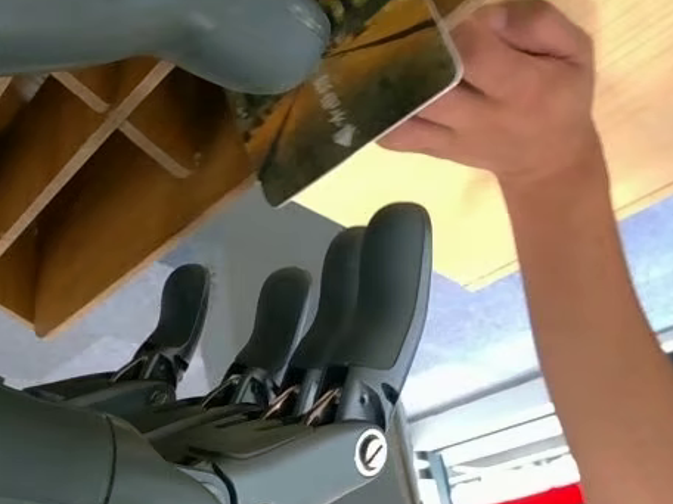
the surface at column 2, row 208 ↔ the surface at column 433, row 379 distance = 227.5 cm
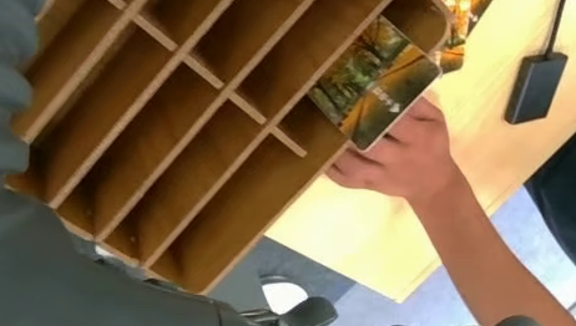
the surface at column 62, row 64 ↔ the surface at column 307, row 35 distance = 11.6 cm
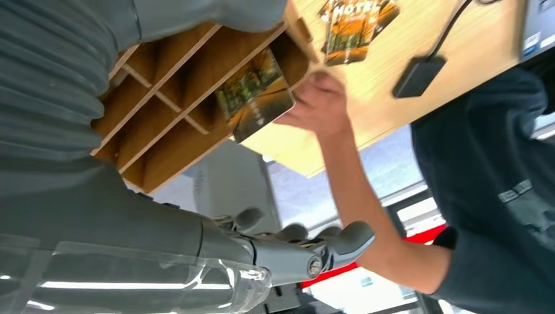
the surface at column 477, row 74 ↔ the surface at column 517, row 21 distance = 9.7 cm
